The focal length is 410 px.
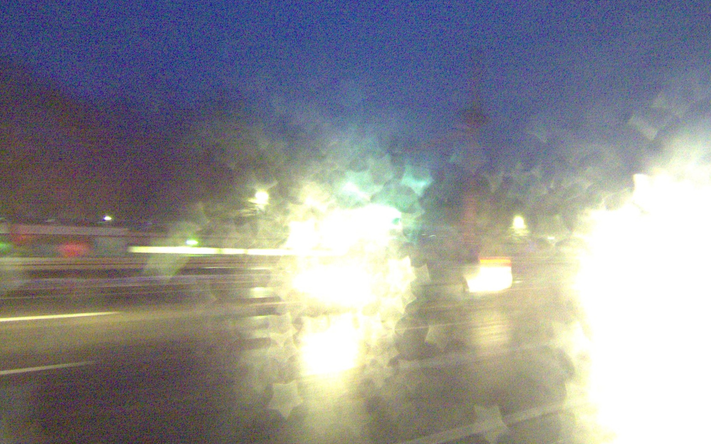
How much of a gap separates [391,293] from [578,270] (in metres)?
14.9

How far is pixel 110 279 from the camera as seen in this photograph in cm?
1131

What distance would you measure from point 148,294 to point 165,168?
2914 centimetres

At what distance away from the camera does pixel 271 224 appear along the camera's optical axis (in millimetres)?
28901

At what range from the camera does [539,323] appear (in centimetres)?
713

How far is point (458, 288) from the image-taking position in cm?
864

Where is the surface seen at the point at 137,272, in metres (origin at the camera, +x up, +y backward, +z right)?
(-1.45, -12.23, -6.42)

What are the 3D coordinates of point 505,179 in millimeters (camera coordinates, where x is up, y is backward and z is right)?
(3605, -37104, 13472)

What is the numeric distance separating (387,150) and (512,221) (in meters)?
14.1

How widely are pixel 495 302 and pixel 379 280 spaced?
3229 mm

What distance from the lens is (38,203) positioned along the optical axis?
37.3m

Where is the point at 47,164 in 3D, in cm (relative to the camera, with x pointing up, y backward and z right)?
(490, -3728, -2734)

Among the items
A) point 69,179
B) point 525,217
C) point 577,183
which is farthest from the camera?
point 525,217

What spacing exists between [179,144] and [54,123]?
939 centimetres

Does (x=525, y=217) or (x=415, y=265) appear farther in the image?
(x=525, y=217)

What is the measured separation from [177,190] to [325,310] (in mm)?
33189

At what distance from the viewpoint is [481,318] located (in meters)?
7.25

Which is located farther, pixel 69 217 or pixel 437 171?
pixel 69 217

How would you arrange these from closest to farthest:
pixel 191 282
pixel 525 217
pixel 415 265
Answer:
pixel 415 265 < pixel 191 282 < pixel 525 217

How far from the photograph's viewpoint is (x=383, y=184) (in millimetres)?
32174

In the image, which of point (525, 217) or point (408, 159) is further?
point (525, 217)

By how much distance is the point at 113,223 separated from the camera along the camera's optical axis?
53.5m

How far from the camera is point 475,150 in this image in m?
19.2
